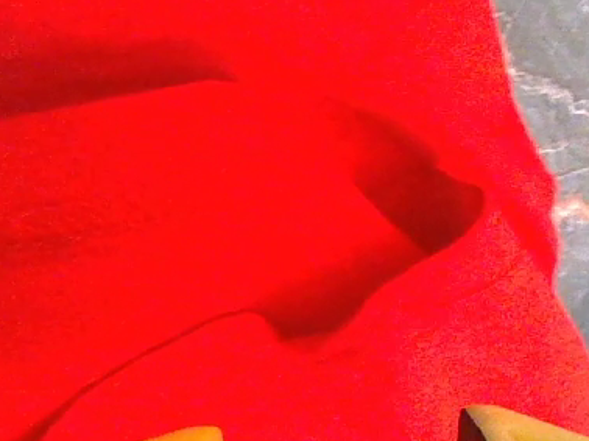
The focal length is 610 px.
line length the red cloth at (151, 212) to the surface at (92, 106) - 24 millimeters
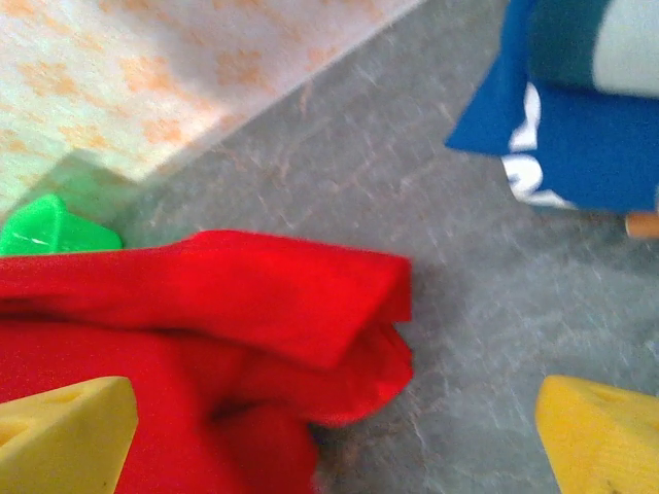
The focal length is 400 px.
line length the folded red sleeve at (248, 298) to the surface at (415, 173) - 163 millimeters
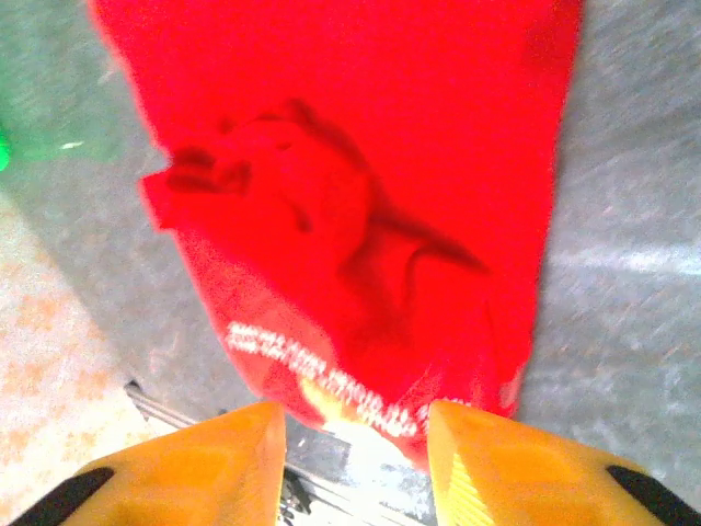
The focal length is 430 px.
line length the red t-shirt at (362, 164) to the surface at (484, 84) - 54 millimeters
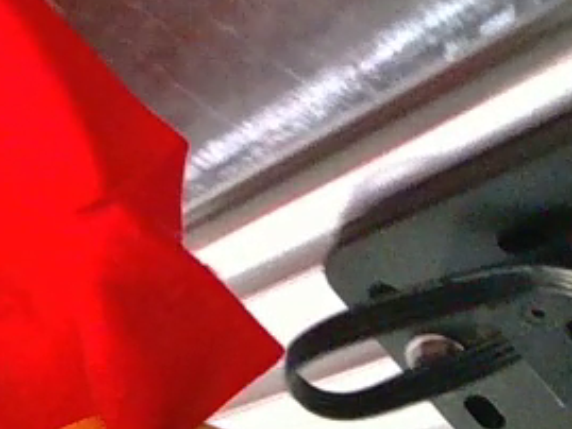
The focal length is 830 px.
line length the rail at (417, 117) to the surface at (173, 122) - 51 millimeters
